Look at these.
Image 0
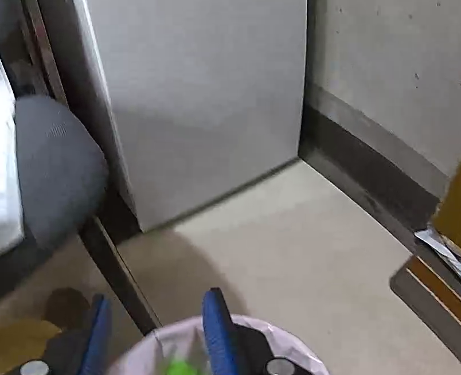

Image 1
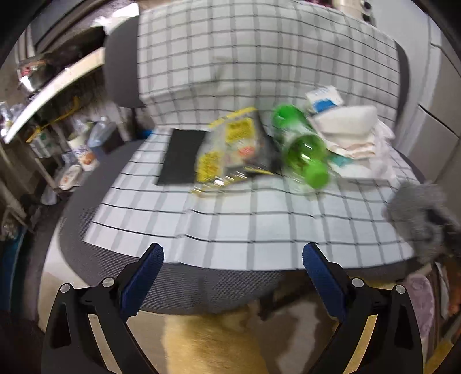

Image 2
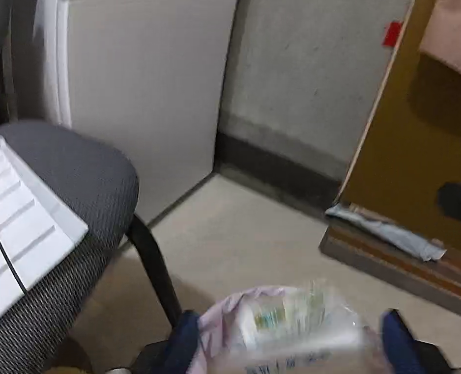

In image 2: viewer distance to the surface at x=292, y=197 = 1004 mm
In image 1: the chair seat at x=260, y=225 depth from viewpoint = 205 mm
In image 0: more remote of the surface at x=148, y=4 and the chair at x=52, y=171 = the surface at x=148, y=4
